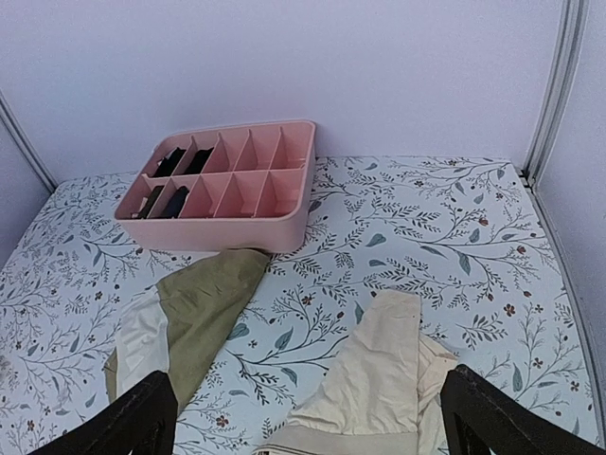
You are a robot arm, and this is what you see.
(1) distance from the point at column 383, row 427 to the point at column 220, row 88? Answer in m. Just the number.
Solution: 0.547
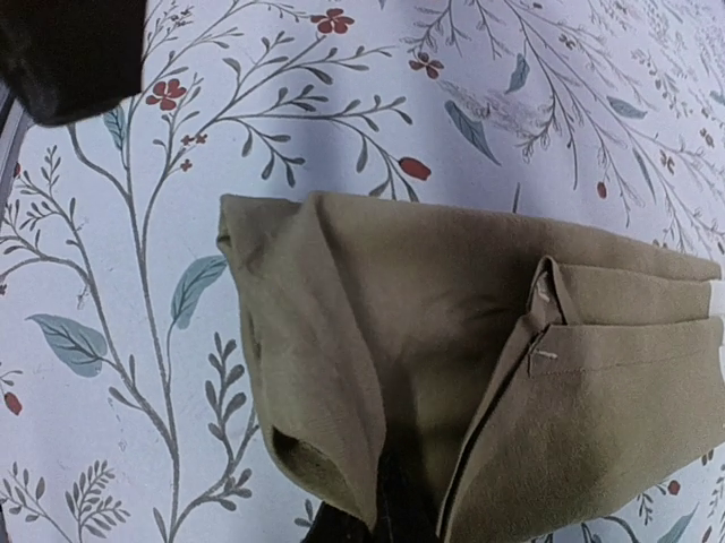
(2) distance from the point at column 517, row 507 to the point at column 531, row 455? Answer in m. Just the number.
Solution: 0.017
